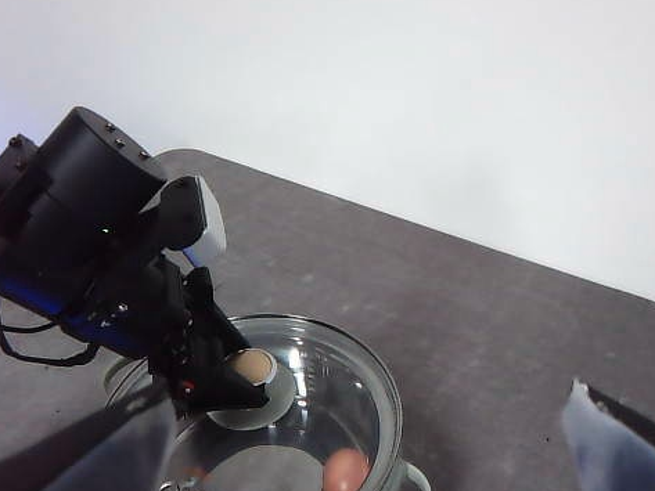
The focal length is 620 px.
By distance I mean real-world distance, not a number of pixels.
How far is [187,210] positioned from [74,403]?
0.414 metres

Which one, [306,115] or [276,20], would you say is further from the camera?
[306,115]

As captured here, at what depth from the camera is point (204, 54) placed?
100.6 centimetres

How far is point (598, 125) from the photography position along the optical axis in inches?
28.43

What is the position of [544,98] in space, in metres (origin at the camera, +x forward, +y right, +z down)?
(0.743, 0.260, -0.176)

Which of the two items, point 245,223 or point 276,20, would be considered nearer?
point 276,20

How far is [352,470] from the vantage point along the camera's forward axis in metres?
0.511

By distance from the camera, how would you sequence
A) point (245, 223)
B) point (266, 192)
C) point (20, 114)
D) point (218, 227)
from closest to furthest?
1. point (218, 227)
2. point (245, 223)
3. point (266, 192)
4. point (20, 114)

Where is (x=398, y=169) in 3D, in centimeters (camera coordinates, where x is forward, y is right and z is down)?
(92.6, 10.5, -11.3)

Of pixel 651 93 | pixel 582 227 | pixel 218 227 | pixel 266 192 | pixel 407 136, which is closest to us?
pixel 218 227

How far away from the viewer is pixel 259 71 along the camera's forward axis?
0.967 meters

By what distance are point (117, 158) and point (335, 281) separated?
1.714 feet

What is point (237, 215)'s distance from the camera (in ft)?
3.228

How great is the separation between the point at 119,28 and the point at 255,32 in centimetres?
27.2

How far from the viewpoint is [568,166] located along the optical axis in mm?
773

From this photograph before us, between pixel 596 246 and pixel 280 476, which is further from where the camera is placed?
pixel 596 246

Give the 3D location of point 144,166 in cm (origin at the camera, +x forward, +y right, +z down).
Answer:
(36.6, -10.3, -4.4)

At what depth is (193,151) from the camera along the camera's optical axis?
1160 mm

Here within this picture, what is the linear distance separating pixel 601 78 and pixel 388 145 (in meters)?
0.313

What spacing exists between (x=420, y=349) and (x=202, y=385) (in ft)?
1.203

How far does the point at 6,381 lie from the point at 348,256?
1.458ft

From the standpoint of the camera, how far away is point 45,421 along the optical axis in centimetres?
66.9

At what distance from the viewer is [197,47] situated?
3.301ft
